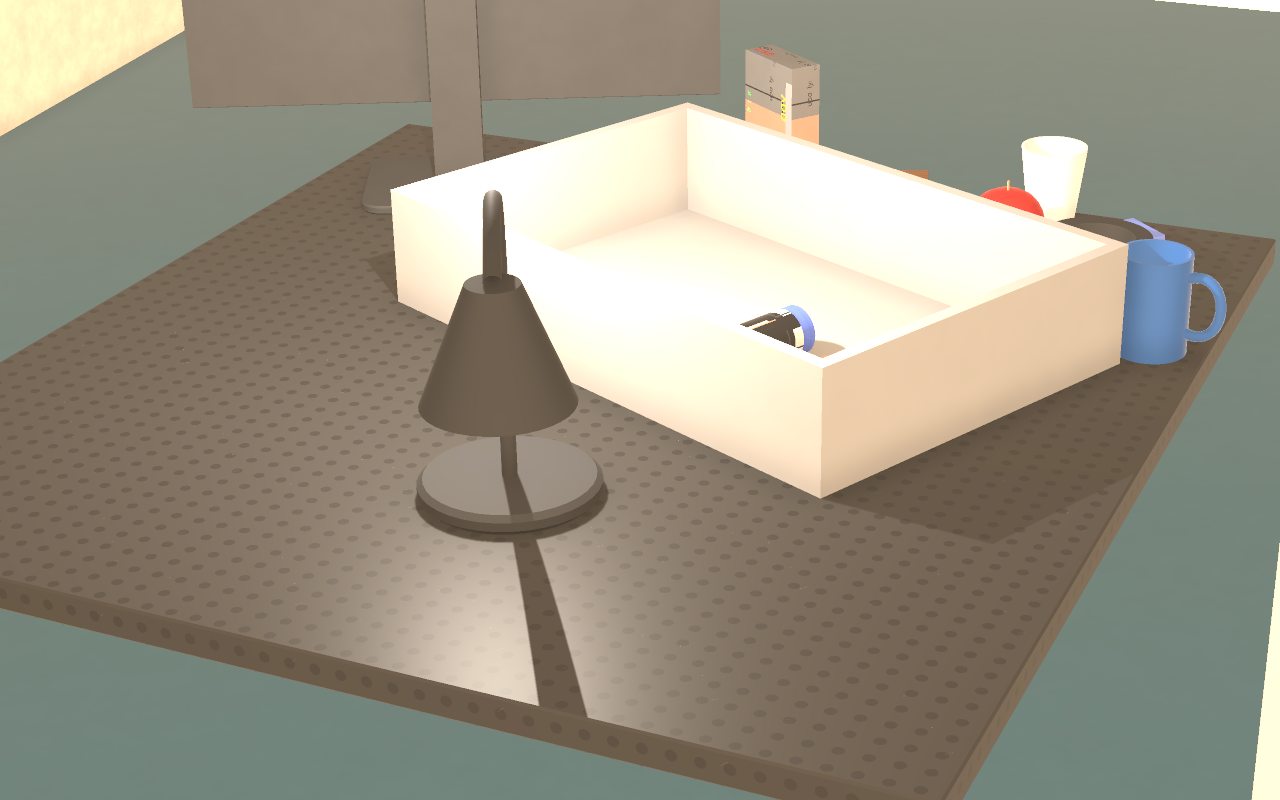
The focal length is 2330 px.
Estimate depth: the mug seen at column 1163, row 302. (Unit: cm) It's about 216 cm away.
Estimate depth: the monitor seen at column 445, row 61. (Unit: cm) It's about 258 cm away.
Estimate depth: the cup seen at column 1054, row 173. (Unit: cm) It's about 248 cm away.
